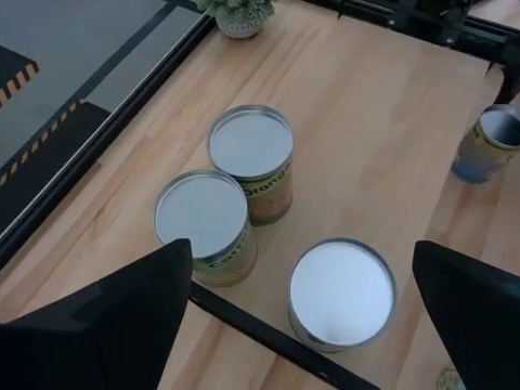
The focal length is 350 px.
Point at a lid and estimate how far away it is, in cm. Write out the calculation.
Location: (341, 291)
Edge pixels: (342, 238), (342, 350)
Apparent size = 350 − 238 = 112 px
Physical size ≈ 6.9 cm
Depth = focal length × physical size / apparent size = 350 × 6.9 / 112 = 21.6 cm
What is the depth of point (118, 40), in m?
1.899
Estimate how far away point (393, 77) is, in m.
0.418
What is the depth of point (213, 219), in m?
0.244
